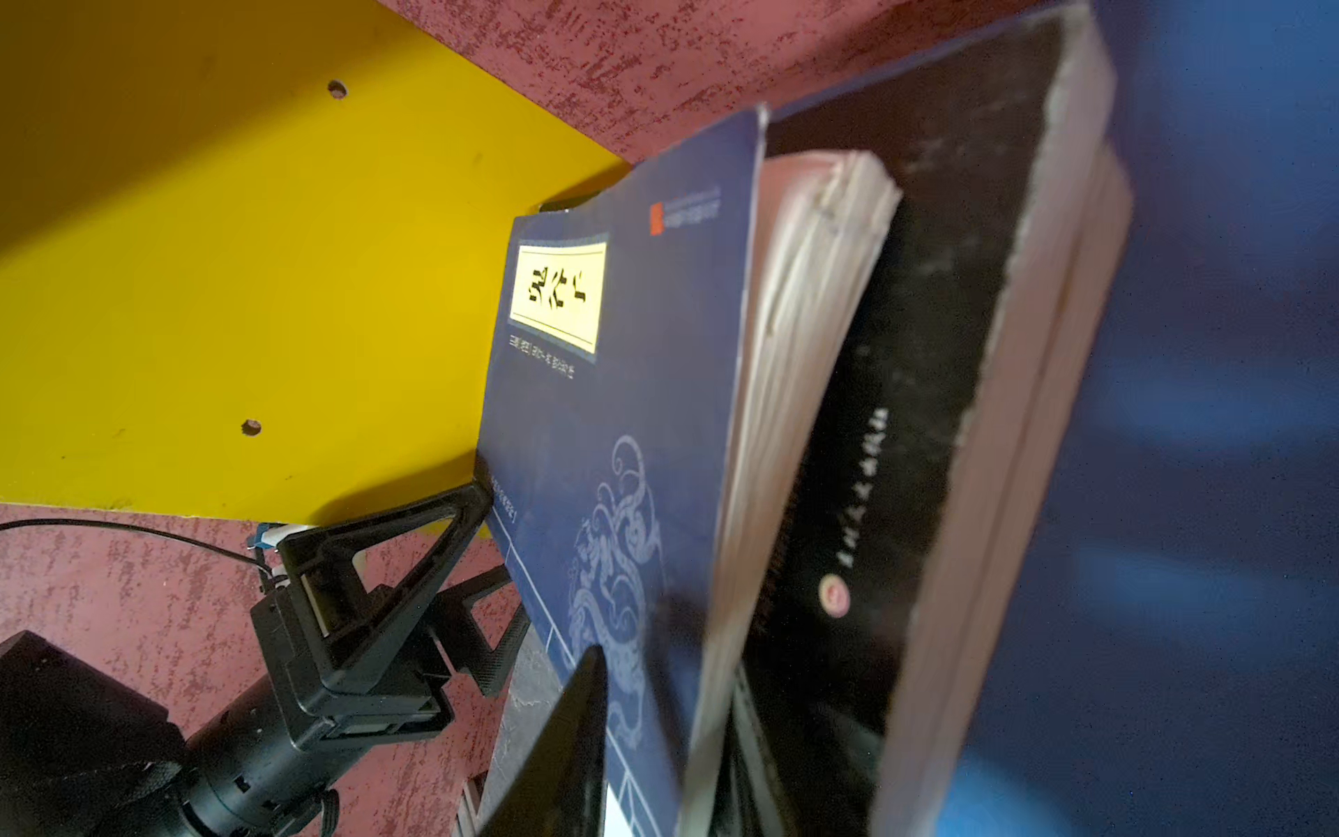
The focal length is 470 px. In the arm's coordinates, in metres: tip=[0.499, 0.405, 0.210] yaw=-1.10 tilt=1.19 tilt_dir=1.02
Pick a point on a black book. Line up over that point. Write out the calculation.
Black book: pixel (905, 362)
Going straight down, the gripper lands at: (656, 675)
Gap right in the image ≈ 0.058 m
Gap up in the image ≈ 0.043 m
Image right, in the arm's axes = (cos(yaw), sin(yaw)) = (cos(-1.10), sin(-1.10)) = (0.454, -0.891)
Image up, in the arm's axes = (-sin(yaw), cos(yaw)) = (0.891, 0.454)
Move = gap right × image right + gap up × image up = 0.058 × (0.454, -0.891) + 0.043 × (0.891, 0.454) = (0.065, -0.032) m
Target = tip + move = (0.499, 0.405) + (0.065, -0.032) = (0.564, 0.373) m
Distance to move = √(0.065² + (-0.032)²) = 0.072 m
Lined up to begin with (within 0.02 m)? 0.072 ≥ 0.02, so no
